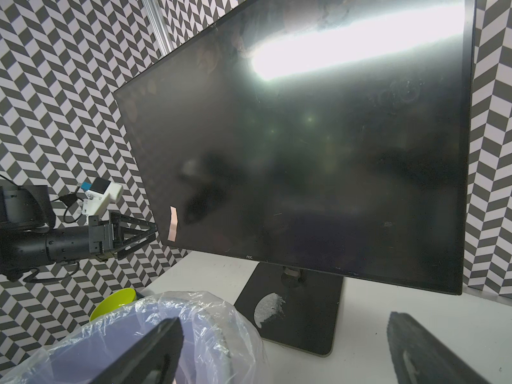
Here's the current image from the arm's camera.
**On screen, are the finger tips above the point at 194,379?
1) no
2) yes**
2)

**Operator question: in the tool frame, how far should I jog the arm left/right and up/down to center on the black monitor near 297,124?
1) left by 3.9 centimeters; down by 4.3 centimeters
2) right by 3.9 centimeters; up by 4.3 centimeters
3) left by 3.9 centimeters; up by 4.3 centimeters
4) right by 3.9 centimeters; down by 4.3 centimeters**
2)

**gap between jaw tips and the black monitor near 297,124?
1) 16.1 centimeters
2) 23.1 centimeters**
2)

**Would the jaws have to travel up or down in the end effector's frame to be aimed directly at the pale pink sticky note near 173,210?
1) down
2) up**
1)

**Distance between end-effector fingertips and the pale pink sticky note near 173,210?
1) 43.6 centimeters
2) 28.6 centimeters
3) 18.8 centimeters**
1)

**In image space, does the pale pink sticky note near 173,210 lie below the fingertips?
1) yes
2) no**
2)

